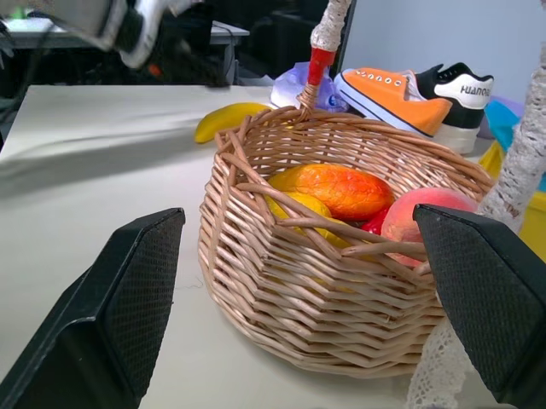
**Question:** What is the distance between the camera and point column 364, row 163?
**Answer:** About 12.8 inches

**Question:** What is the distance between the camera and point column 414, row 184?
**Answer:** About 12.1 inches

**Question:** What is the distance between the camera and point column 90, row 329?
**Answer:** About 2.2 inches

